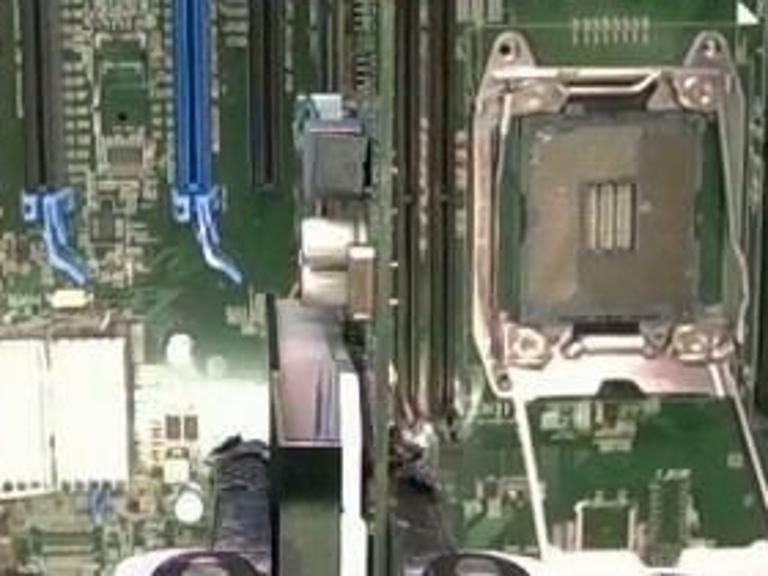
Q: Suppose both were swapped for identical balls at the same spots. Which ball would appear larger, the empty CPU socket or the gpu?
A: the gpu
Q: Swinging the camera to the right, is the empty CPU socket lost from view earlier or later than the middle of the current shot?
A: later
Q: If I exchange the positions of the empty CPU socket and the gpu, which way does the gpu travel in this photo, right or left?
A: right
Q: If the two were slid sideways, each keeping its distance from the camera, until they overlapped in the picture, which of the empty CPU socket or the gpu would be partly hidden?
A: the empty CPU socket
